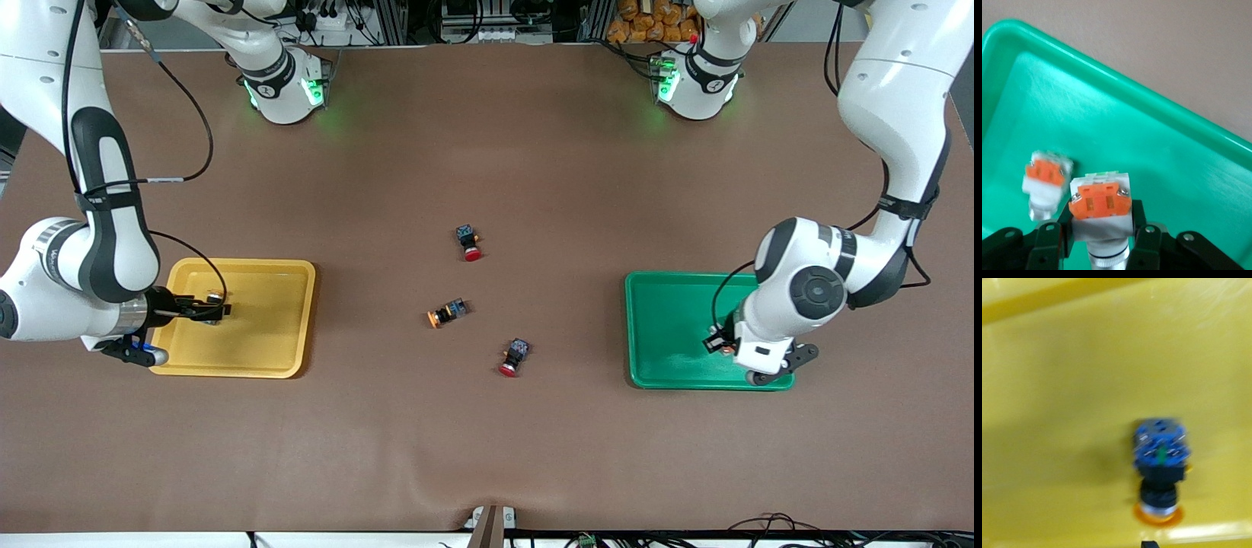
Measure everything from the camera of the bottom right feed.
The sideways correction needed to align the end effector with the black-and-blue button at (1161, 471) is 7 cm right.
Seen from the wrist camera, the black-and-blue button at (1161, 471) sits off the gripper axis vertically, at 3 cm up.
Measured along the approach axis, the fingertips are short of the black-and-blue button at (1161, 471) by 4 cm.
